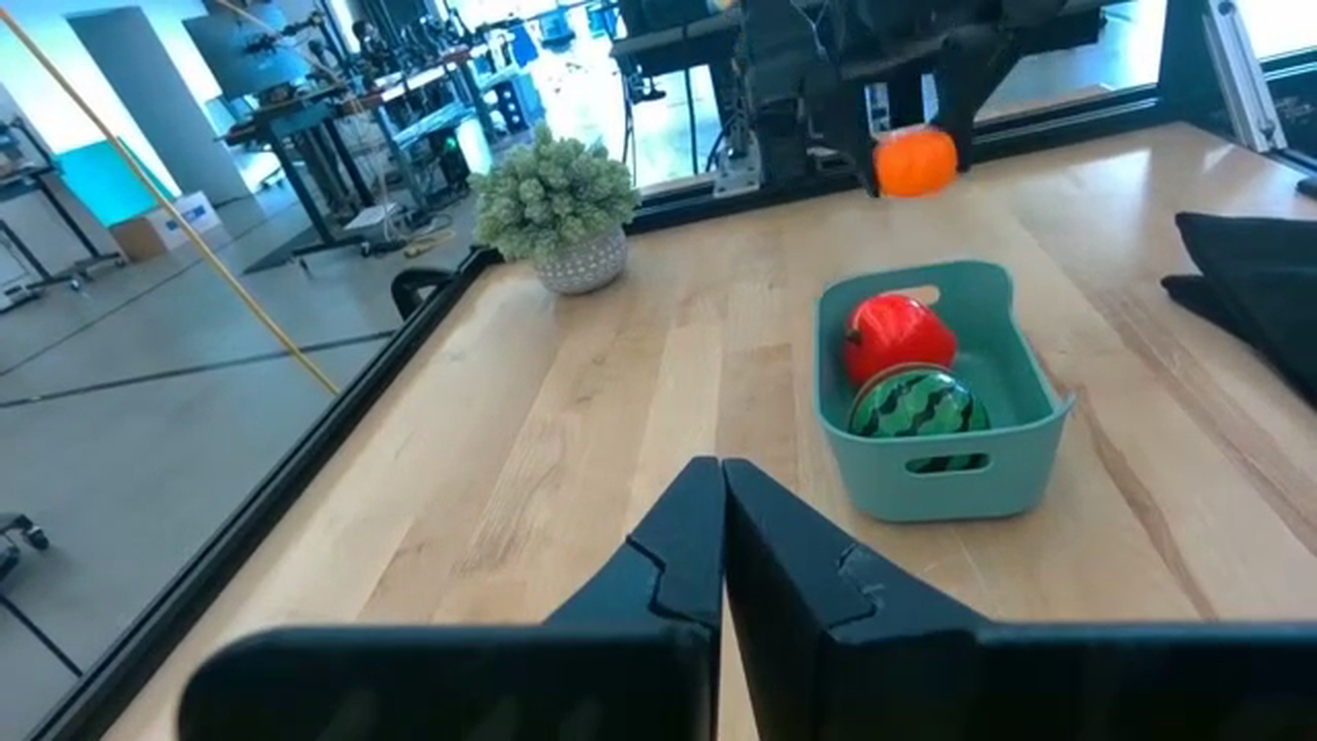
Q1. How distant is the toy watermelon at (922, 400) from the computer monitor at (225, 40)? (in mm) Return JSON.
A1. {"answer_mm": 4379}

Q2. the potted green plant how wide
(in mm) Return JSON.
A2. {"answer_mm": 134}

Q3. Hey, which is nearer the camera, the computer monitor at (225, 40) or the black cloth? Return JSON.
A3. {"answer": "black cloth"}

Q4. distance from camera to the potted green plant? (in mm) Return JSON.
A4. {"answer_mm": 560}

